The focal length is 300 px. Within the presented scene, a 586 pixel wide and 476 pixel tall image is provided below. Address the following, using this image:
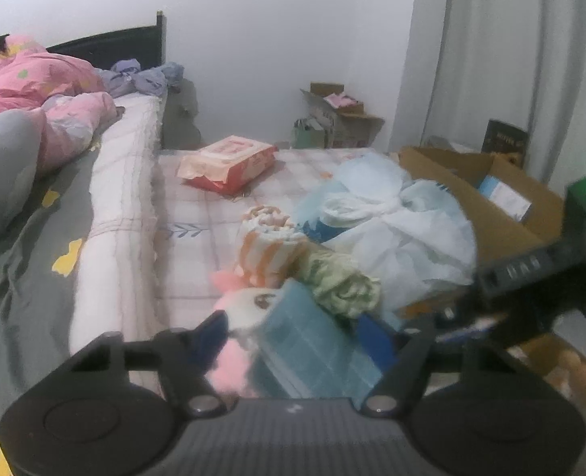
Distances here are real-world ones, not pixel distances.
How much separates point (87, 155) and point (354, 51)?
75.79 inches

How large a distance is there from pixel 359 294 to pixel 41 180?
0.58 m

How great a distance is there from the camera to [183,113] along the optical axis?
177.2 centimetres

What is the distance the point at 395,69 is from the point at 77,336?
1.91 m

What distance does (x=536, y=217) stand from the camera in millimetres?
452

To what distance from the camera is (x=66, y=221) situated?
31.5 centimetres

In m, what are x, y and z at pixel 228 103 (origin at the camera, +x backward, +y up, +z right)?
(-1.839, 0.906, -0.433)

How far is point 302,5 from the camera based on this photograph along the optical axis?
5.136 ft

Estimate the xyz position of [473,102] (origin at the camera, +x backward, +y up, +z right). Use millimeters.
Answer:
(-1374, 787, 1038)

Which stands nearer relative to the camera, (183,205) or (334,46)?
(183,205)

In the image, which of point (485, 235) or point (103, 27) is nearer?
point (485, 235)

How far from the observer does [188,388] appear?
6.5 centimetres

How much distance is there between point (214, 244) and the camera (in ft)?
1.25

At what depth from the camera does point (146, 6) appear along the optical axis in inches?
50.01

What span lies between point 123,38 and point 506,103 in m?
2.22

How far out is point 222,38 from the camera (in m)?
1.57

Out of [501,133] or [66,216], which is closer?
[66,216]
